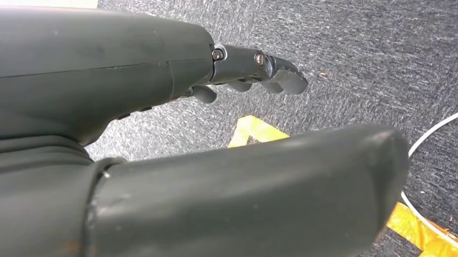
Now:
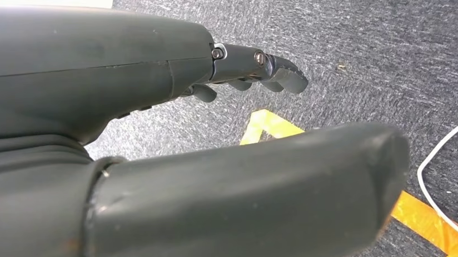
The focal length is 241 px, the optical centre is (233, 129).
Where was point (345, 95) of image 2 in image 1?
[327, 102]
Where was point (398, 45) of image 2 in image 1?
[374, 54]
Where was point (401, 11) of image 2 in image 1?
[376, 23]
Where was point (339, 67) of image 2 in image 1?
[320, 74]
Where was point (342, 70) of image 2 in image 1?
[323, 77]
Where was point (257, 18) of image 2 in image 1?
[241, 26]
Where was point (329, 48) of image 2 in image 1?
[311, 56]
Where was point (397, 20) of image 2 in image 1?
[372, 31]
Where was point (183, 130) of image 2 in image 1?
[171, 136]
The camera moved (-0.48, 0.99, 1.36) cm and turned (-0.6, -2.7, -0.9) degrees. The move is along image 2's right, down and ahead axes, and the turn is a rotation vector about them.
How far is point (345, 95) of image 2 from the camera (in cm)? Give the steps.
Match in image 1: (327, 102)
Lens distortion: small
Corrected for the turn = (327, 102) rotated by (0.6, 2.7, 0.9) degrees = (341, 100)
Disparity in y = 100 - 95 = 5 px, too small to triangulate
Estimated depth ≈ 55.8 cm
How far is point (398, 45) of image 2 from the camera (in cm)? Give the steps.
Match in image 1: (374, 54)
Lens distortion: small
Corrected for the turn = (374, 54) rotated by (0.6, 2.7, 0.9) degrees = (391, 51)
Disparity in x = 391 - 398 = -7 px, too small to triangulate
Estimated depth ≈ 49.0 cm
